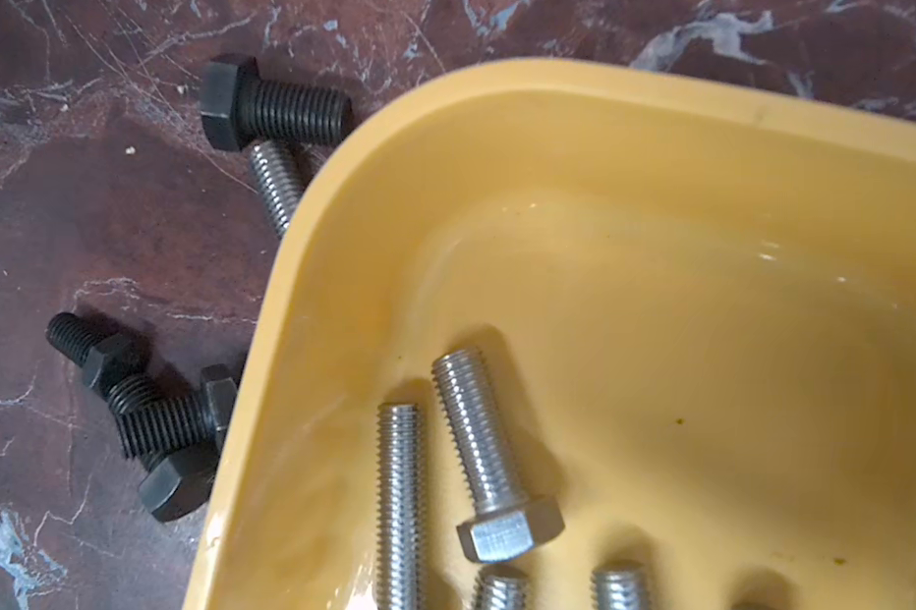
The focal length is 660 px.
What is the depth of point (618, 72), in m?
0.117
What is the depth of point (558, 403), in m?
0.179
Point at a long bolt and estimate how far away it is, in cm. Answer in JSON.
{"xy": [463, 384], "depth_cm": 17.3}
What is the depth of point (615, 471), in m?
0.175
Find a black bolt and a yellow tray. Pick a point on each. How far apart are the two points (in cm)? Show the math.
Black bolt: at (247, 105), depth ≈ 18.8 cm
Yellow tray: at (883, 375), depth ≈ 15.9 cm
Offset across the image ≈ 17.4 cm
Depth offset = 18.8 − 15.9 = 2.9 cm
Straight-line distance = √(offset across the image² + depth offset²) = √(17.4² + 2.9²) = 17.6 cm
